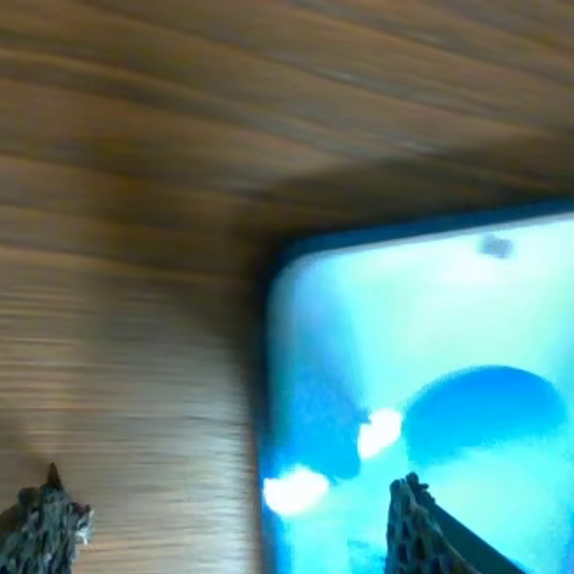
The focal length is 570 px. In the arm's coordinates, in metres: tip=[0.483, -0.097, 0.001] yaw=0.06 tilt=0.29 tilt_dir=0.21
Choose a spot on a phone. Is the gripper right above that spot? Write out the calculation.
Phone: pixel (461, 325)
Going straight down, the gripper lands at: (214, 464)
Offset right in the picture ≈ 0.041 m
Offset up in the picture ≈ 0.030 m
Picture right, in the arm's axes = (cos(yaw), sin(yaw)) = (cos(0.06), sin(0.06)) = (0.998, 0.060)
Picture up, in the arm's axes = (-sin(yaw), cos(yaw)) = (-0.060, 0.998)
Move = offset right · picture right + offset up · picture up = 0.041 · (0.998, 0.060) + 0.030 · (-0.060, 0.998) = (0.039, 0.032) m
Goal = tip + move = (0.483, -0.097) + (0.039, 0.032) = (0.522, -0.065) m
Length of the move = √(0.039² + 0.032²) = 0.050 m
Lined up (within 0.02 m)? 0.050 ≥ 0.02, so no
